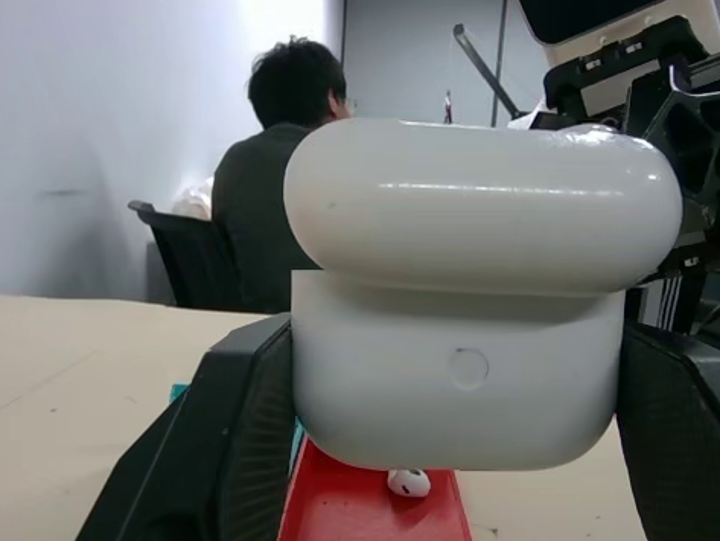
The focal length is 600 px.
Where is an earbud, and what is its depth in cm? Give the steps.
Position in the image: (408, 483)
Endpoints: (387, 483), (430, 483)
Size in pixels = 430 - 387 = 43 px
Physical size ~ 2.2 cm
Depth = focal length * physical size / size in pixels = 600 * 2.2 / 43 = 30.7 cm
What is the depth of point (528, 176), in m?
0.077
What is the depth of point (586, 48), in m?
0.164
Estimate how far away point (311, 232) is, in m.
0.078
